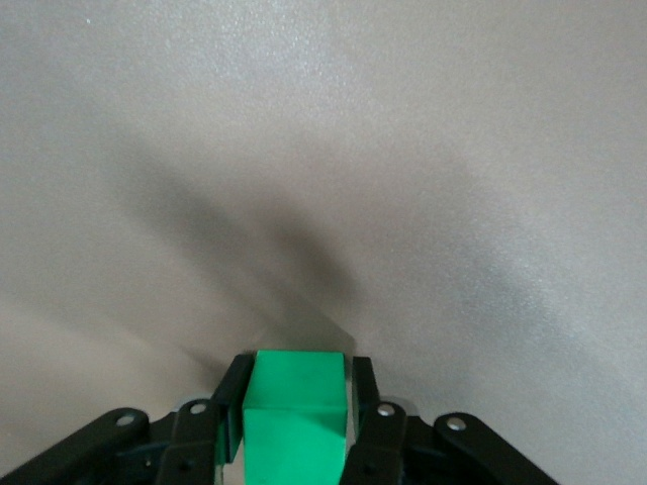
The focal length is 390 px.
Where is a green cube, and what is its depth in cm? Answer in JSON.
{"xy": [296, 409], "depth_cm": 11.1}
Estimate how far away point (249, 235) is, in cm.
14.4
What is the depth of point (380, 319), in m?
0.151
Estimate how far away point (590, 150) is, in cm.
13.4
